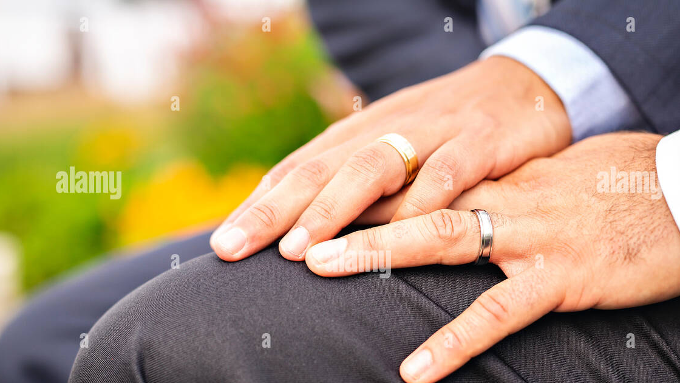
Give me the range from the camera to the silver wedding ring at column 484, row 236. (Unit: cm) Somewhere near 32.6 centimeters.
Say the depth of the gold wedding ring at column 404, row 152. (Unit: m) I'd estimate 0.360 meters.
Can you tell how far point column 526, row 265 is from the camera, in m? Depth: 0.328 meters.
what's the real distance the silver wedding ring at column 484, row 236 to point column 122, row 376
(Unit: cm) approx 15.4 centimeters
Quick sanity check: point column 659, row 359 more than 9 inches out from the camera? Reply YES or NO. YES
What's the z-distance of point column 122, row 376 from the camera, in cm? The depth is 30.6 centimeters.
